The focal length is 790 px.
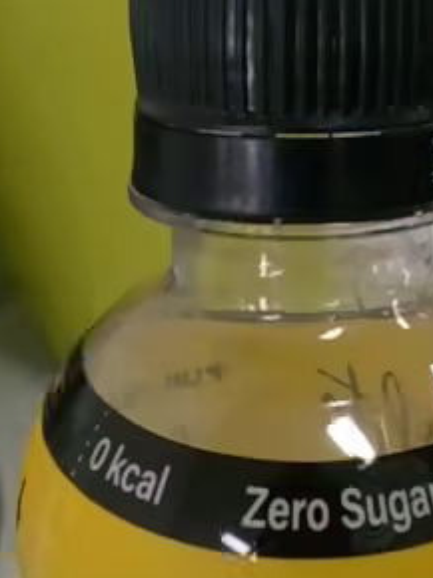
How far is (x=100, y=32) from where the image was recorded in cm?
23.1

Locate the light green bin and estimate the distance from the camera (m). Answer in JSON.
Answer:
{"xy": [100, 0], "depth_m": 0.223}

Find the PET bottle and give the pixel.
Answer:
[306, 535]

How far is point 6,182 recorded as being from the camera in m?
0.29

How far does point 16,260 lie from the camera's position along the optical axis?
335 millimetres

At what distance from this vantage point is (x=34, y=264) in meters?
0.32

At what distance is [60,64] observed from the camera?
240mm

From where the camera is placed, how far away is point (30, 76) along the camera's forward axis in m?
0.24

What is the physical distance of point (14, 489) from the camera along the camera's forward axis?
356 millimetres
